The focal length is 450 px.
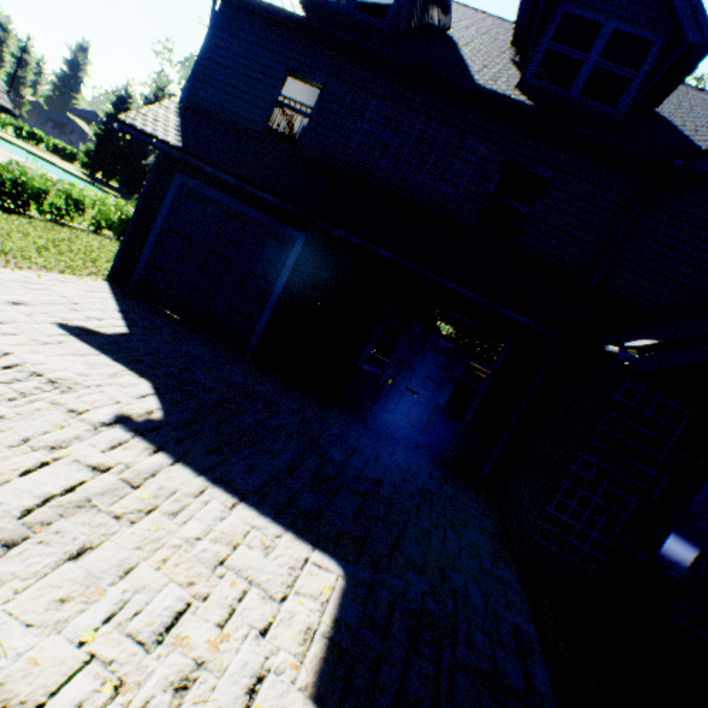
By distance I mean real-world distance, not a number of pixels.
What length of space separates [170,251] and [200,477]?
278 inches

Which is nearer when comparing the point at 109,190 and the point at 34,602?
the point at 34,602

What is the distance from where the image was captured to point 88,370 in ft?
19.8

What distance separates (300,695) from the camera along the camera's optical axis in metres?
3.39

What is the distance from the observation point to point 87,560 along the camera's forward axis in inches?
140

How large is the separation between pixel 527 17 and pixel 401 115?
10.6ft

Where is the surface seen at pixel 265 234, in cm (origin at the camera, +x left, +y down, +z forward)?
(197, -266, 989)

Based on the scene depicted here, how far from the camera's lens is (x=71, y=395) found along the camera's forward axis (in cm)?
529

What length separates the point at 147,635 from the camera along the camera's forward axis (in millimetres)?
3273

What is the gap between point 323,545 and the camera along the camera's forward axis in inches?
195

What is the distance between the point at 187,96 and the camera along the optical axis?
32.7 ft

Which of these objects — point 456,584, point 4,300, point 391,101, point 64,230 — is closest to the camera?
point 456,584

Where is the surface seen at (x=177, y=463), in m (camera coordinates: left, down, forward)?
(1.97, 1.21, 5.06)

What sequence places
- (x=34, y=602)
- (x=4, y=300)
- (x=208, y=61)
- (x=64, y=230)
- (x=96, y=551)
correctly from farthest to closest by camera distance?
(x=64, y=230)
(x=208, y=61)
(x=4, y=300)
(x=96, y=551)
(x=34, y=602)

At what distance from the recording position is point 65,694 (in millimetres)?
2752

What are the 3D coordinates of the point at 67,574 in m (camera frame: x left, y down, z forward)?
(2.13, 1.63, 3.40)

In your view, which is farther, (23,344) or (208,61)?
(208,61)

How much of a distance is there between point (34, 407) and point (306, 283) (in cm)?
581

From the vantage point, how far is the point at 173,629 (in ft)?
11.1

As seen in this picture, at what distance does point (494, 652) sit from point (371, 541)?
1625mm

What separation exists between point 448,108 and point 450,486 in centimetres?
736

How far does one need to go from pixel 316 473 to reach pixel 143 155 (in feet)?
193

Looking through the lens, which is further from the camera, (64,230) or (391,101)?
(64,230)
